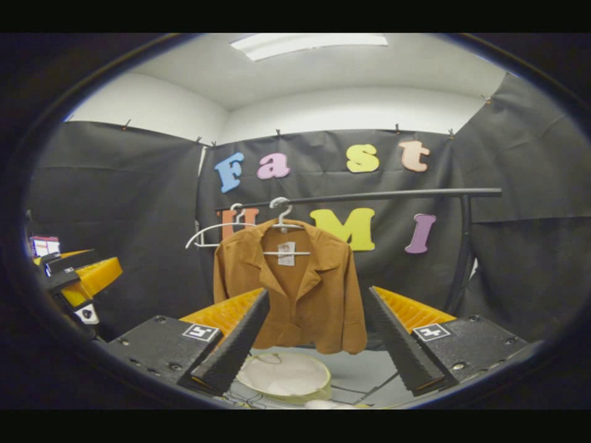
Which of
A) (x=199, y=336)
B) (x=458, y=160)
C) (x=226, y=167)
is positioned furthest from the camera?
(x=226, y=167)

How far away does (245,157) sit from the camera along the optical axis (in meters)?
1.191

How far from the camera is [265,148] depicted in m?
1.149

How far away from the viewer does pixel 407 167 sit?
87.3 cm

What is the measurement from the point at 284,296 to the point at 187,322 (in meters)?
0.423

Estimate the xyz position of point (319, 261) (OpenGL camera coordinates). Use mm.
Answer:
(63, -118, -479)

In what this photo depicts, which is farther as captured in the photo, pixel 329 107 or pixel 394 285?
pixel 329 107

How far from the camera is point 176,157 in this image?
3.237 ft

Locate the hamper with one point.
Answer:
(286, 376)

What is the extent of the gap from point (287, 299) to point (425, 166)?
1.044 meters

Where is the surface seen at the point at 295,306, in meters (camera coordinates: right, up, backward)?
(-0.005, -0.269, -0.478)

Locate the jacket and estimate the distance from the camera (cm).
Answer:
(297, 288), 48.9 cm

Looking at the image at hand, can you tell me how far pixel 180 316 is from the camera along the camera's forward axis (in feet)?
3.086

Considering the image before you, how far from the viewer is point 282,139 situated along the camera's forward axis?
3.647ft

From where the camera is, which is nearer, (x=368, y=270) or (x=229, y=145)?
(x=368, y=270)

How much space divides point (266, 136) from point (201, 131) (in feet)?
2.658

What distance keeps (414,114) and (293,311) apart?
1654 millimetres

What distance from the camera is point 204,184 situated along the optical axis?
1256mm

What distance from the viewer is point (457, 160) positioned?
2.318 feet
